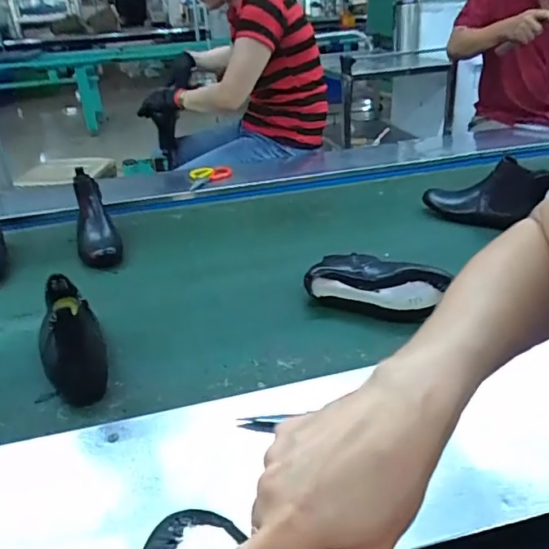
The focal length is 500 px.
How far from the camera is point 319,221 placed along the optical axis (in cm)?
115.3

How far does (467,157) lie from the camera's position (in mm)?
1374

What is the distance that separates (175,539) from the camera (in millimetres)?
324

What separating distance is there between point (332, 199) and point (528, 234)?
94.8 cm

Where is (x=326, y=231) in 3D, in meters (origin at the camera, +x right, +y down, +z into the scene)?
(0.114, -0.094, 1.109)

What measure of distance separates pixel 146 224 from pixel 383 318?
63.2 centimetres

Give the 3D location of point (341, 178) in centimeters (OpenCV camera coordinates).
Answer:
(17.5, -25.3, 132.9)

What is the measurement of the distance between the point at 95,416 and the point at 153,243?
1.708ft

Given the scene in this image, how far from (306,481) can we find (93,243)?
84.4 cm

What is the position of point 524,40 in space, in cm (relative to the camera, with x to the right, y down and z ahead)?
(81.6, -76.6, 164.9)

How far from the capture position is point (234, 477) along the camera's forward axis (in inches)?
19.84

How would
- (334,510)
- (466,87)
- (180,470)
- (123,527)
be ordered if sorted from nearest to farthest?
(334,510), (123,527), (180,470), (466,87)

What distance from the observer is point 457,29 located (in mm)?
1789

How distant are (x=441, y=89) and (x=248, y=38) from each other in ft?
4.18

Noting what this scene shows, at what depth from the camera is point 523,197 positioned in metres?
1.00

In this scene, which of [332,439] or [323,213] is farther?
[323,213]

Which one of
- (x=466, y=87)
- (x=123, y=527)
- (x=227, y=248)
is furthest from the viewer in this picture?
(x=466, y=87)

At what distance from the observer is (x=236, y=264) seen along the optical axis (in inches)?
40.13

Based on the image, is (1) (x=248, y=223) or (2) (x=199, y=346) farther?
(1) (x=248, y=223)

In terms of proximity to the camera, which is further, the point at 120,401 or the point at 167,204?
the point at 167,204

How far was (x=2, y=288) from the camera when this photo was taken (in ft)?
3.04

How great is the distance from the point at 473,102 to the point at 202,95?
1.31 metres

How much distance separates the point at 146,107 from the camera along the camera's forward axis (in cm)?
157.0
